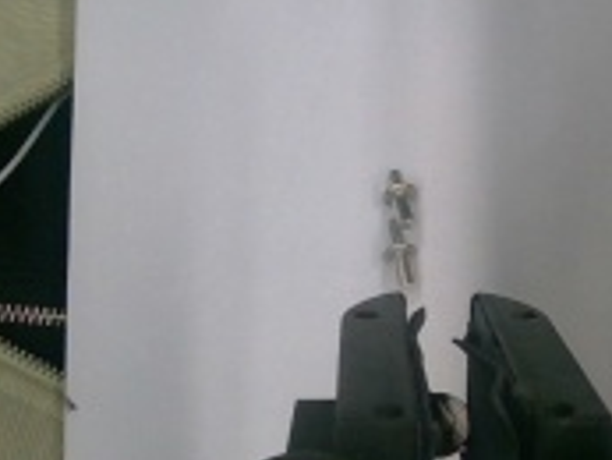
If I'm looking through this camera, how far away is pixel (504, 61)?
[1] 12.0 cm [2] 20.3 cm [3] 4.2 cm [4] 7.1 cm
2

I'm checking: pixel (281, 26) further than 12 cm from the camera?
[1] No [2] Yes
2

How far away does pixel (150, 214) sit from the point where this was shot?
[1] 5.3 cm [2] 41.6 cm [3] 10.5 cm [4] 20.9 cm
4

